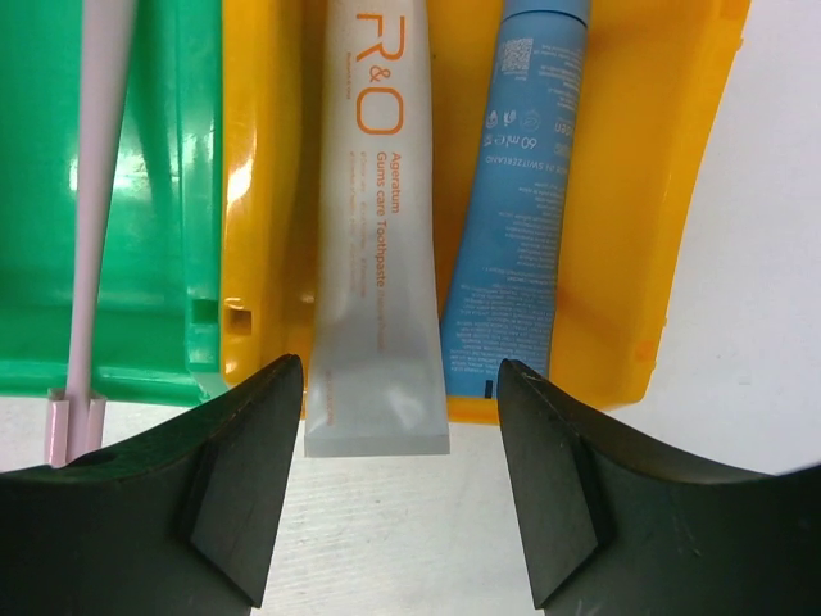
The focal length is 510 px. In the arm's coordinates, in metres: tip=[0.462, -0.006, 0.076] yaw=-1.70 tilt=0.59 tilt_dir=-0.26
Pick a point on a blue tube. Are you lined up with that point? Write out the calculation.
Blue tube: at (500, 308)
Where the gripper would land: (395, 356)
Offset right in the image ≈ 0.036 m
Offset up in the image ≈ 0.011 m
Image right, in the arm's axes = (cos(yaw), sin(yaw)) = (cos(-1.70), sin(-1.70)) = (-0.129, -0.992)
Image up, in the arm's axes = (-sin(yaw), cos(yaw)) = (0.992, -0.129)
Move = offset right × image right + offset up × image up = 0.036 × (-0.129, -0.992) + 0.011 × (0.992, -0.129) = (0.006, -0.037) m
Goal = tip + move = (0.462, -0.006) + (0.006, -0.037) = (0.468, -0.043) m
Length of the move = √(0.006² + (-0.037)²) = 0.037 m
Lined up (within 0.02 m)? 0.037 ≥ 0.02, so no
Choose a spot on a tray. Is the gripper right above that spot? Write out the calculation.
Tray: at (660, 54)
Where the gripper would land: (395, 356)
Offset right in the image ≈ 0.068 m
Offset up in the image ≈ 0.085 m
Image right, in the arm's axes = (cos(yaw), sin(yaw)) = (cos(-1.70), sin(-1.70)) = (-0.129, -0.992)
Image up, in the arm's axes = (-sin(yaw), cos(yaw)) = (0.992, -0.129)
Move = offset right × image right + offset up × image up = 0.068 × (-0.129, -0.992) + 0.085 × (0.992, -0.129) = (0.076, -0.078) m
Goal = tip + move = (0.462, -0.006) + (0.076, -0.078) = (0.538, -0.084) m
Length of the move = √(0.076² + (-0.078)²) = 0.109 m
Lined up (within 0.02 m)? 0.109 ≥ 0.02, so no
